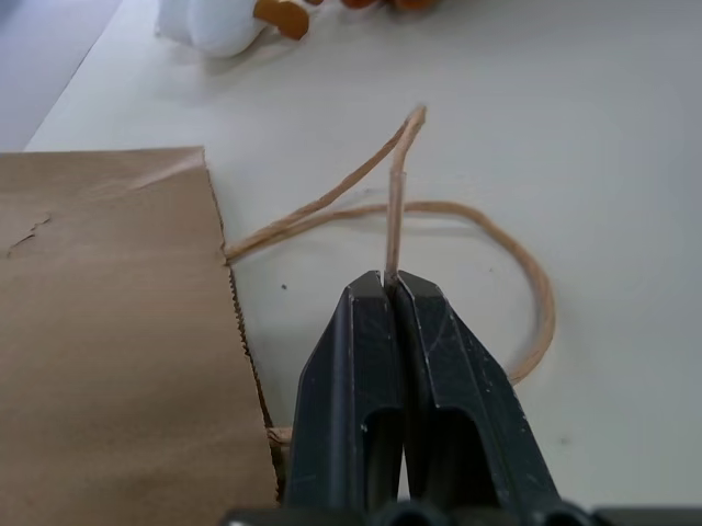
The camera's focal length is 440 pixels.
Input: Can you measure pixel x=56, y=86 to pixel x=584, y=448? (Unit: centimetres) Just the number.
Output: 36.9
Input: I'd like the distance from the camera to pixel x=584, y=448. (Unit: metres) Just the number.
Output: 0.101
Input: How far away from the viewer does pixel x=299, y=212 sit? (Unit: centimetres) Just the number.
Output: 16.7
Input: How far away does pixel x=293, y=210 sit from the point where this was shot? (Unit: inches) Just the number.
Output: 6.6
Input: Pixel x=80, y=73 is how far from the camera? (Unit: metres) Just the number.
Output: 0.301
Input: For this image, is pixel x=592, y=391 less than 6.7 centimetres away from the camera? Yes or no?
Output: No.
